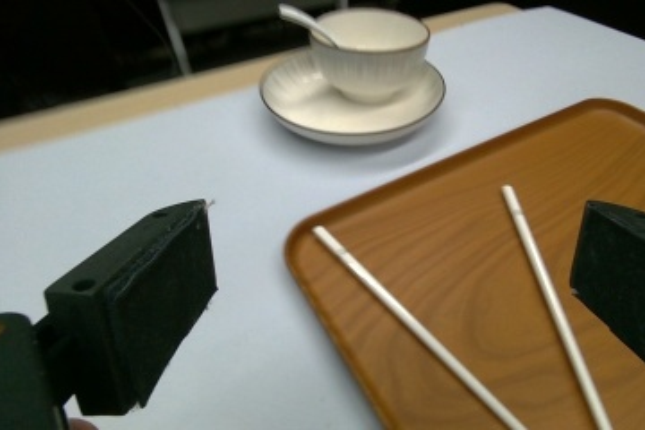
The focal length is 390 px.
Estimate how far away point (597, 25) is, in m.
0.584
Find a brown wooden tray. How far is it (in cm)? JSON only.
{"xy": [425, 228], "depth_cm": 28.9}
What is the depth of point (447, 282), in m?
0.256
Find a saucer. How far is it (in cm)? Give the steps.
Location: (337, 120)
Edges: (259, 91), (434, 109)
Span in the image = sqrt((434 - 259)^2 + (109 - 91)^2) = 176 px
Actual span: about 16.7 cm
Depth = focal length * actual span / span in the image = 390 * 16.7 / 176 = 37.0 cm
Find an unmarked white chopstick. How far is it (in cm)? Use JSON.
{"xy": [325, 237], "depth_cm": 27.3}
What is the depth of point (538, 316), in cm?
24.0
